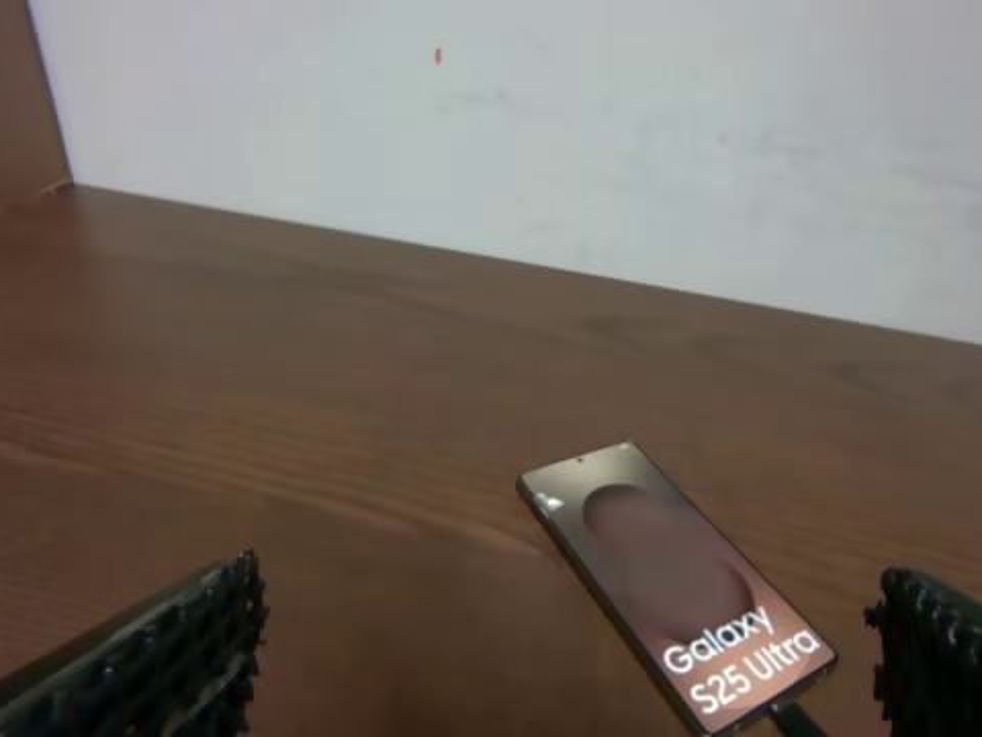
quick one: wrist camera frame, up or down for the fingers to point at the phone at x=729, y=647
=> Down
Is the phone at x=729, y=647 to your left, gripper-wise? Answer yes or no.
=> No
Is the phone at x=729, y=647 beyond where the jaws end up after a 2.7 inches advance along their pointing direction? Answer yes or no.
=> Yes
